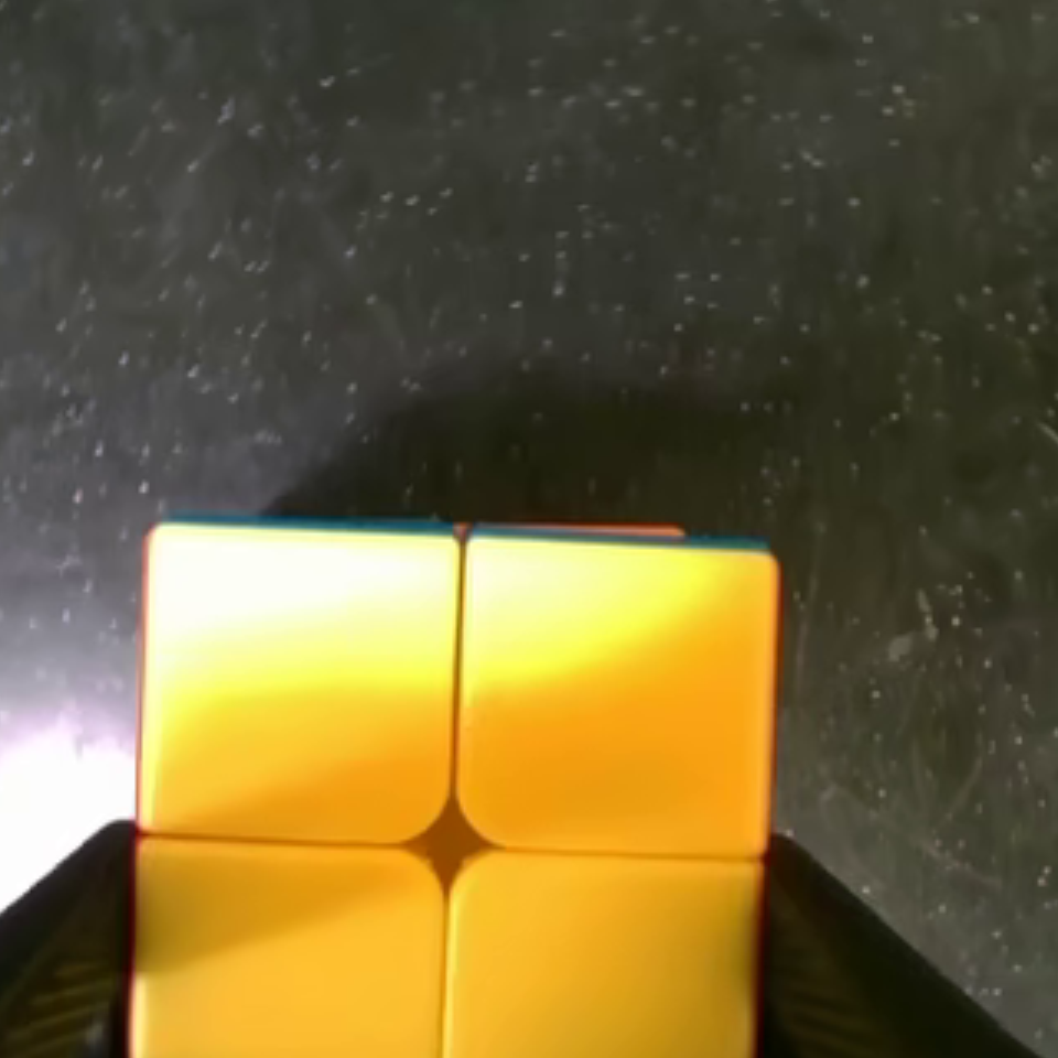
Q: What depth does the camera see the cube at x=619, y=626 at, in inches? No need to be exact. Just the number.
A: 3
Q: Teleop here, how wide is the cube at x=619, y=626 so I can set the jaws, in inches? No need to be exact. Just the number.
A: 1
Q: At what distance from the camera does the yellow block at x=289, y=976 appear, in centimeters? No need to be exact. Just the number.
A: 8
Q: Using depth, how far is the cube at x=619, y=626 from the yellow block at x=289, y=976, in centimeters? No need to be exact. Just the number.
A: 4
